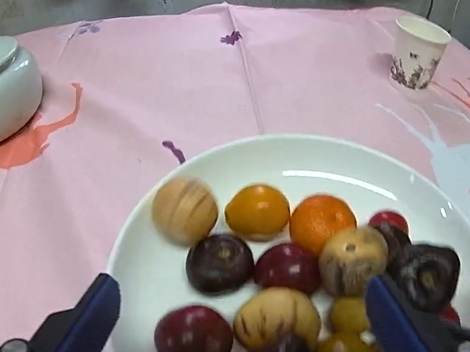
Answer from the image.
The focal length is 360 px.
Question: When shrinking the frame from the right edge only, which survives the crop longest, the tan striped fruit @ [185, 210] or the paper cup @ [420, 58]?
Answer: the tan striped fruit

Question: Seen from the reverse side of a transparent slide of this photo, which side of the paper cup @ [420, 58] is the tan striped fruit @ [185, 210] on: right or left?
Answer: right

Question: Is the claim 'the yellow-brown fruit @ [353, 259] is nearer the camera than the paper cup @ [420, 58]' false?
Answer: no

Question: If the photo is cropped starting at the upper edge, would the paper cup @ [420, 58] be removed before the tan striped fruit @ [185, 210]?
Answer: yes

Question: Suppose a robot drags the yellow-brown fruit @ [353, 259] a little to the right. Relative to the image, is that toward the centre or away from the centre?
Answer: away from the centre

Question: If you set aside whichever of the paper cup @ [420, 58] and the yellow-brown fruit @ [353, 259] is farther from the camera, is the paper cup @ [420, 58] what remains?
Answer: no

